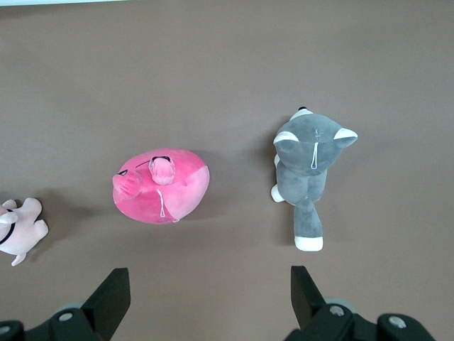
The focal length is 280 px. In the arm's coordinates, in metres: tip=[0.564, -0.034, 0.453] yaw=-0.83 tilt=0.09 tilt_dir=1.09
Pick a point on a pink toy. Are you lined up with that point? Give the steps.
Pink toy: at (159, 186)
Going straight down, the gripper lands at: (228, 191)
Error right in the image ≈ -0.111 m
Error up in the image ≈ 0.027 m
Image right, in the arm's axes = (cos(yaw), sin(yaw)) = (cos(-0.83), sin(-0.83)) = (0.675, -0.738)
Image up, in the arm's axes = (-sin(yaw), cos(yaw)) = (0.738, 0.675)
Move = error right × image right + error up × image up = -0.111 × (0.675, -0.738) + 0.027 × (0.738, 0.675) = (-0.055, 0.100) m
Target = tip + move = (0.564, -0.034) + (-0.055, 0.100) = (0.509, 0.066) m
Length of the move = √((-0.055)² + 0.100²) = 0.114 m
Lined up (within 0.02 m)? 0.114 ≥ 0.02, so no
